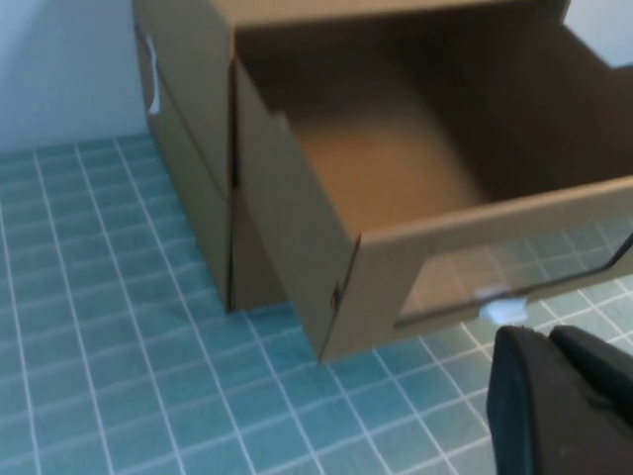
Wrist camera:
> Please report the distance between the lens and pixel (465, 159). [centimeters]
about 52.5 centimeters
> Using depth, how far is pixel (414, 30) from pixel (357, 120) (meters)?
about 0.144 meters
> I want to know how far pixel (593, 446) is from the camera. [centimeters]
about 7.3 centimeters
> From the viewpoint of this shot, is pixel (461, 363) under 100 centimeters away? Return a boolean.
true
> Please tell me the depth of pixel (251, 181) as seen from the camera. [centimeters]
about 41.2 centimeters
